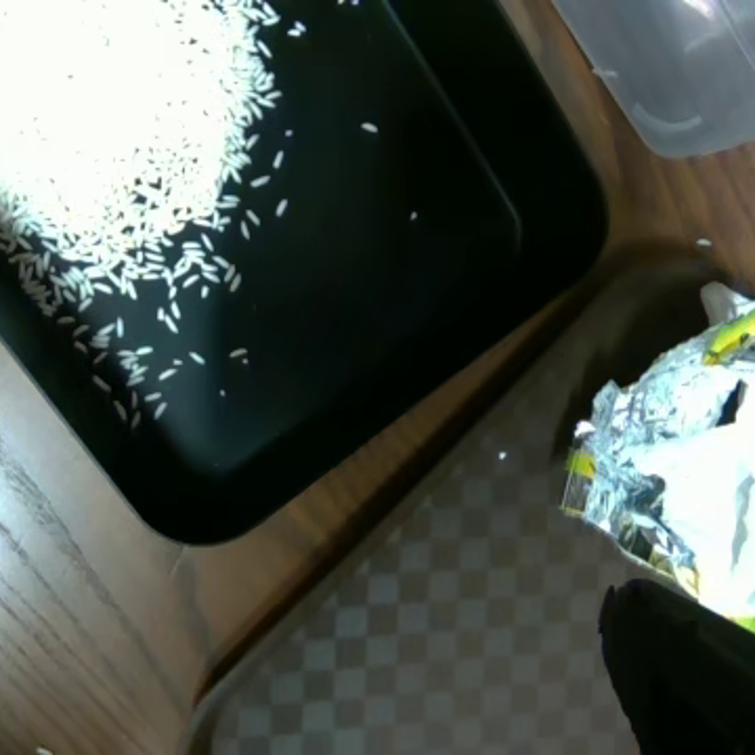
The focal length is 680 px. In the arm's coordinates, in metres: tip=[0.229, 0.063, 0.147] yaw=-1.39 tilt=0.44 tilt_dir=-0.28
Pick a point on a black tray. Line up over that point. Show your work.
Black tray: at (384, 294)
Going straight down, the gripper lands at: (195, 443)
Gap right in the image ≈ 0.070 m
Gap up in the image ≈ 0.054 m
Image right, in the arm's axes = (cos(yaw), sin(yaw)) = (cos(-1.39), sin(-1.39)) = (0.180, -0.984)
Image up, in the arm's axes = (-sin(yaw), cos(yaw)) = (0.984, 0.180)
Move = gap right × image right + gap up × image up = 0.070 × (0.180, -0.984) + 0.054 × (0.984, 0.180) = (0.066, -0.059) m
Target = tip + move = (0.229, 0.063) + (0.066, -0.059) = (0.295, 0.004) m
Length of the move = √(0.066² + (-0.059)²) = 0.089 m
Lined up before the move (within 0.02 m)? 0.089 ≥ 0.02, so no
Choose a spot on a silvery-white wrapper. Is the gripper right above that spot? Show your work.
Silvery-white wrapper: at (701, 485)
Going straight down, the gripper lands at: (195, 443)
Gap right in the image ≈ 0.184 m
Gap up in the image ≈ -0.015 m
Image right, in the arm's axes = (cos(yaw), sin(yaw)) = (cos(-1.39), sin(-1.39)) = (0.180, -0.984)
Image up, in the arm's axes = (-sin(yaw), cos(yaw)) = (0.984, 0.180)
Move = gap right × image right + gap up × image up = 0.184 × (0.180, -0.984) + (-0.015) × (0.984, 0.180) = (0.018, -0.184) m
Target = tip + move = (0.229, 0.063) + (0.018, -0.184) = (0.247, -0.121) m
Length of the move = √(0.018² + (-0.184)²) = 0.185 m
Lined up (within 0.02 m)? 0.185 ≥ 0.02, so no
